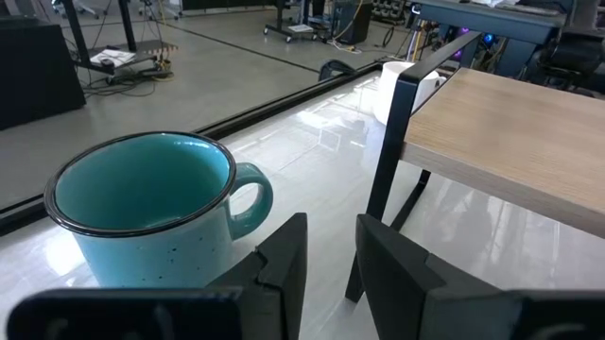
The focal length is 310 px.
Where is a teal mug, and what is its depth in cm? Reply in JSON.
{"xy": [151, 217], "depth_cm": 25.2}
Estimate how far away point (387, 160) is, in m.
0.16
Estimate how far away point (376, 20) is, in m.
3.69
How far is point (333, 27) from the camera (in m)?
3.24
